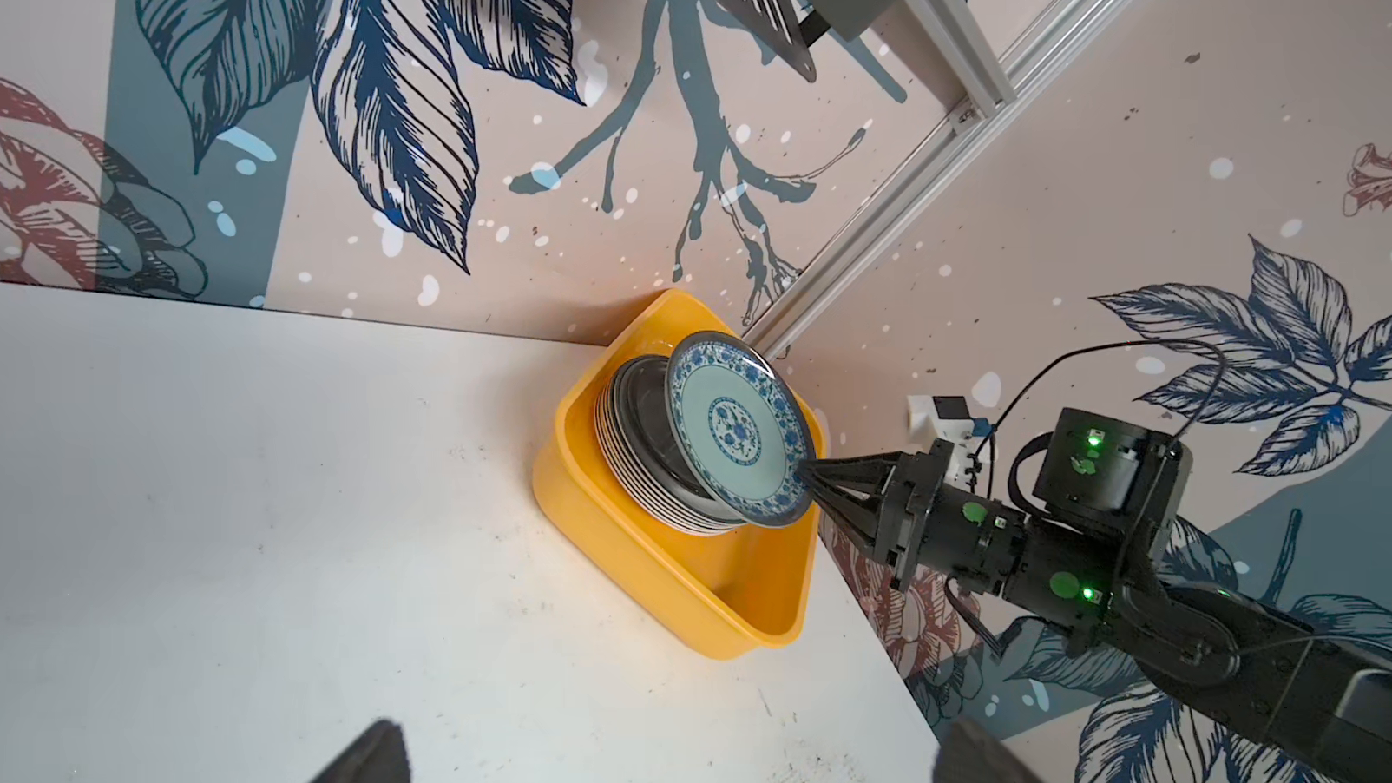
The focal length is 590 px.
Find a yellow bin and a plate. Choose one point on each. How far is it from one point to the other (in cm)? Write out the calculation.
Yellow bin: at (686, 591), depth ≈ 41.9 cm
Plate: at (738, 421), depth ≈ 46.5 cm
Gap in the image plane ≈ 12.1 cm
Depth gap = 46.5 - 41.9 = 4.6 cm
Straight-line distance = √(gap in the image plane² + depth gap²) = √(12.1² + 4.6²) = 12.9 cm
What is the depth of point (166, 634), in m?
0.272
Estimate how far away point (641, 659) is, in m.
0.433
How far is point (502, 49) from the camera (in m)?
0.378
